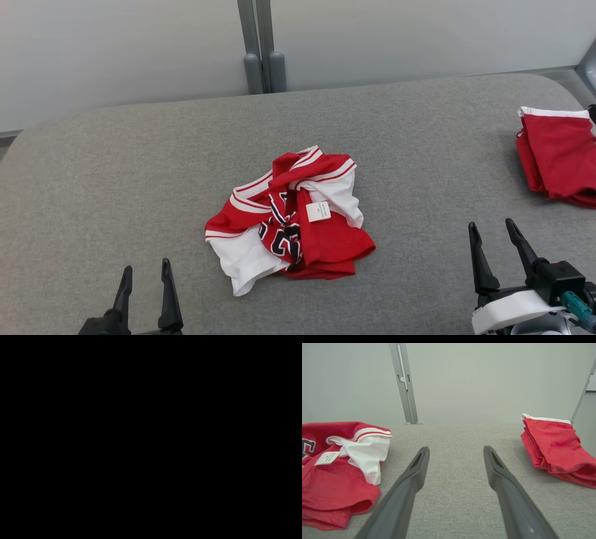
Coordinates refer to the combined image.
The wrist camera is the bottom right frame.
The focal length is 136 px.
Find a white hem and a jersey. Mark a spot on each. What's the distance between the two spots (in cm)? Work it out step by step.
White hem: at (548, 419), depth ≈ 31.1 cm
Jersey: at (325, 473), depth ≈ 20.1 cm
Offset across the image ≈ 43.3 cm
Depth offset = 31.1 - 20.1 = 11.0 cm
Total distance = sqrt(offset across the image^2 + depth offset^2) = sqrt(43.3^2 + 11.0^2) = 44.7 cm
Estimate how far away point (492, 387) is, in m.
0.73
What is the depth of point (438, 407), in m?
0.79
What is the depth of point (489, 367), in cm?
68.4
